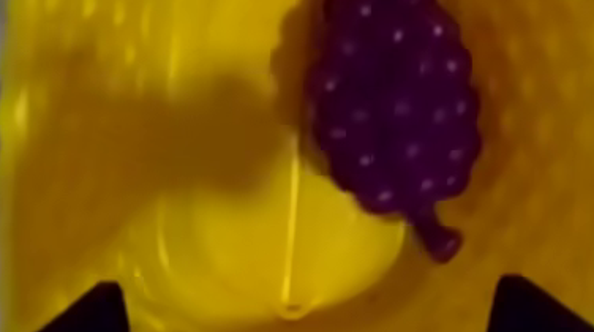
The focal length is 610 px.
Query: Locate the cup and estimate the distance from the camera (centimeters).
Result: no cup in view
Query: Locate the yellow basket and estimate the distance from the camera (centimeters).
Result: [81, 109], 21.5 cm
